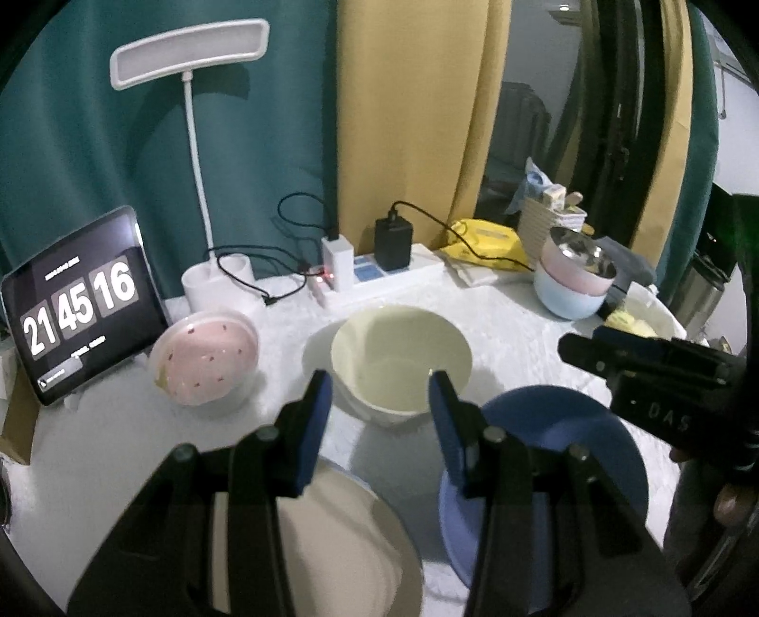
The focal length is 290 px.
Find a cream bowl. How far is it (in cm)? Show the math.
Position in the image: (385, 352)
Endpoints: (381, 307), (421, 414)
Size in the image = sqrt((421 - 381)**2 + (414 - 307)**2) = 114 px
Physical size ~ 10.8 cm
Depth = focal length * physical size / size in the image = 290 * 10.8 / 114 = 27.5 cm
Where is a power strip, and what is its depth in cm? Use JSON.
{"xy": [425, 268], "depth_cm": 40.7}
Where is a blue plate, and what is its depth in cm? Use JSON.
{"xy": [546, 416], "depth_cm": 18.7}
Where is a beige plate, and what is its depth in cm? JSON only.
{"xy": [338, 528], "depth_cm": 16.4}
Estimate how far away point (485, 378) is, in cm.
29.0
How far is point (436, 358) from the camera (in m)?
0.277
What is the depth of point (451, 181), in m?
0.392
